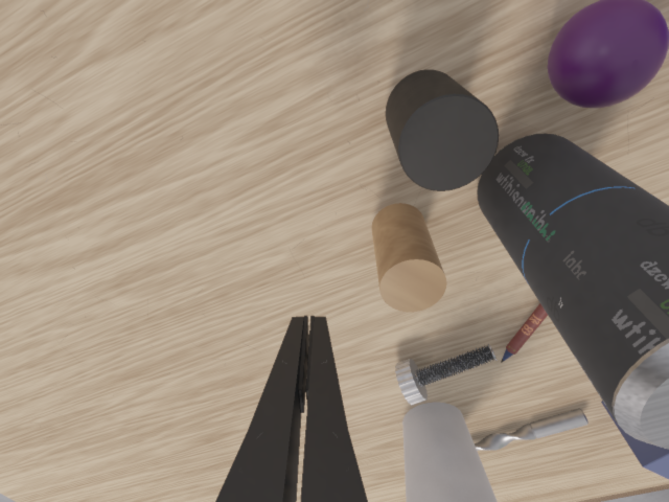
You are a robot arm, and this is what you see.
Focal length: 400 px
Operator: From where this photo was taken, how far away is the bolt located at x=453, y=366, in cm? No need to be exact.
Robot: It's 26 cm away.
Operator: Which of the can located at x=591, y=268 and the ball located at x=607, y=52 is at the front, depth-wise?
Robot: The can is nearer.
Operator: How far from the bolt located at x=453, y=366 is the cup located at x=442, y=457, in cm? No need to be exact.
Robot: Somewhere around 6 cm.
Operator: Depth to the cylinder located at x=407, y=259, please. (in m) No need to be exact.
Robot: Its depth is about 0.17 m.
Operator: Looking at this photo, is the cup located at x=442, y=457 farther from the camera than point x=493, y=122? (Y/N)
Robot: Y
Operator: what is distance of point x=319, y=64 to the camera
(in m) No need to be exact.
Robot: 0.18 m, roughly.
